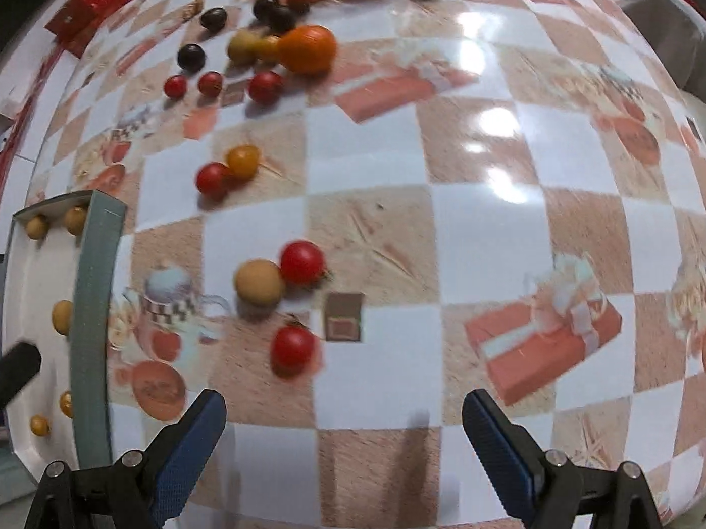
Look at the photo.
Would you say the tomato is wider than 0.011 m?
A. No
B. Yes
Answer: B
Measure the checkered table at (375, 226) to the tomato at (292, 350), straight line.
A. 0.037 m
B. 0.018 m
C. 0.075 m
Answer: C
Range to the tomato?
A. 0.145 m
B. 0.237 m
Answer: A
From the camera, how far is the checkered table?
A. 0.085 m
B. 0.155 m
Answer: B
